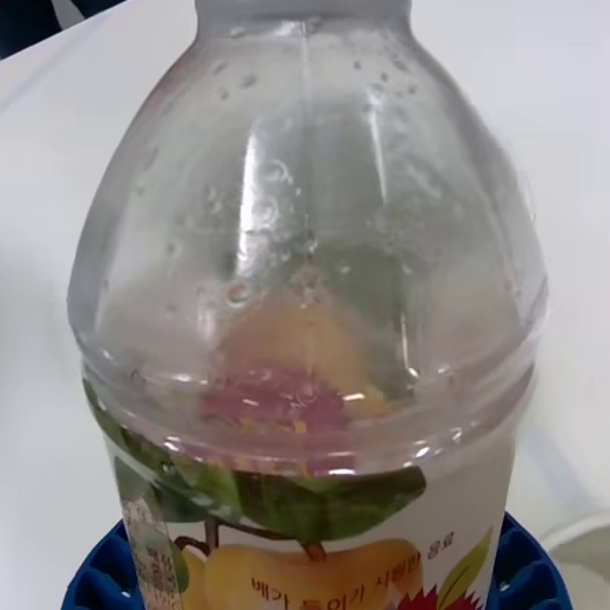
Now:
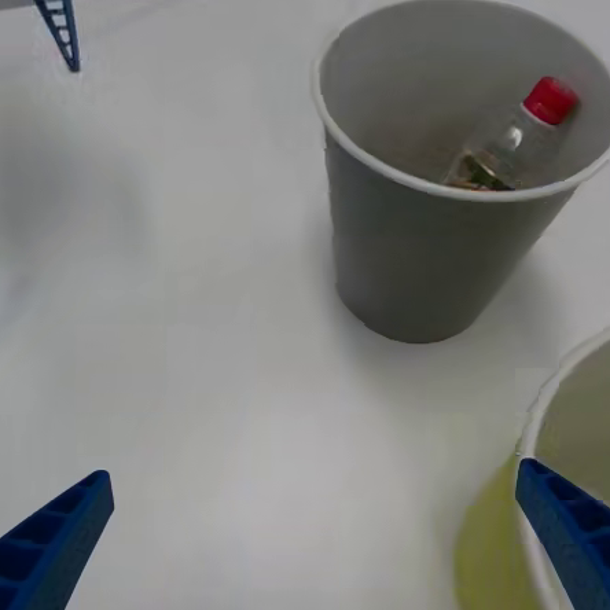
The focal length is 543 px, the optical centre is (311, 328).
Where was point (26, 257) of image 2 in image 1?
out of view
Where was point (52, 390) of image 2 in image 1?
[26, 527]
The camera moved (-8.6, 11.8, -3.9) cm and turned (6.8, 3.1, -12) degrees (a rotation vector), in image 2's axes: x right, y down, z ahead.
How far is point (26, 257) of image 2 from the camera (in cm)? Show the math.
In image 1: out of view, so can't triangulate
Depth ≈ 54.9 cm
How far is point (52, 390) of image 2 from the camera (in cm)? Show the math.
In image 1: (26, 527)
Lens distortion: small
Without the rotation = (26, 527) rotated by (-6.8, -3.1, 12) degrees = (-73, 538)
Parallax in y = 538 − 390 = 148 px
Pixels from centre = 538 − 328 = 210 px
Depth = (focal length × move down − pixels from centre × move ahead) / parallax = (543 × 11.8 − 210 × (-3.9)) / 148 = (6407.4 − (-819)) / 148 = 7226.4 / 148 = 48.8 cm
